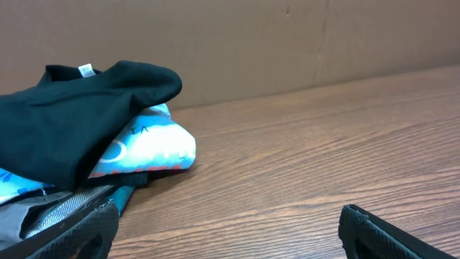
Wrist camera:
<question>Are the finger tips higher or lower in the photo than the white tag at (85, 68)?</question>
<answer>lower</answer>
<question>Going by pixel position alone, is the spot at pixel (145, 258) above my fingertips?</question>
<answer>no</answer>
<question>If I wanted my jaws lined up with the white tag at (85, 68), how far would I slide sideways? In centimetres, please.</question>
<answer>left 23.7</answer>
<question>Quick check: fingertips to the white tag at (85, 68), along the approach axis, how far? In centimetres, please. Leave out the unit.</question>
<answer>31.0</answer>
